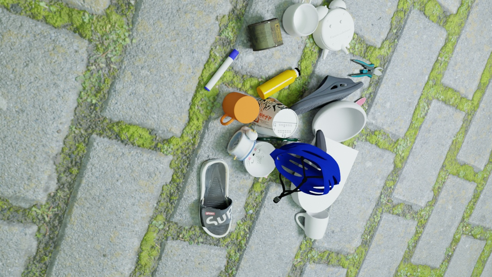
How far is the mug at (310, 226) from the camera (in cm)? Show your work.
Opposite edges: (294, 218), (328, 218)
Real size across the line of sight ≈ 12.2 cm
Size in pixels = 328 - 294 = 34 px
Focal length ≈ 350 px
Depth = focal length * real size / size in pixels = 350 * 12.2 / 34 = 125.6 cm
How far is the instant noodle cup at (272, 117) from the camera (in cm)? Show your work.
Opposite edges: (251, 122), (298, 122)
Real size across the line of sight ≈ 14.1 cm
Size in pixels = 298 - 251 = 47 px
Depth = focal length * real size / size in pixels = 350 * 14.1 / 47 = 105.0 cm
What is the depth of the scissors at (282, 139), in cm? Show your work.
Opposite edges: (256, 139), (302, 139)
Real size across the line of sight ≈ 14.6 cm
Size in pixels = 302 - 256 = 46 px
Depth = focal length * real size / size in pixels = 350 * 14.6 / 46 = 111.1 cm
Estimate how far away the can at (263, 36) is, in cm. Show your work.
Opposite edges: (249, 39), (280, 31)
Real size across the line of sight ≈ 9.2 cm
Size in pixels = sqrt((280 - 249)^2 + (39 - 31)^2) = 32 px
Depth = focal length * real size / size in pixels = 350 * 9.2 / 32 = 100.6 cm
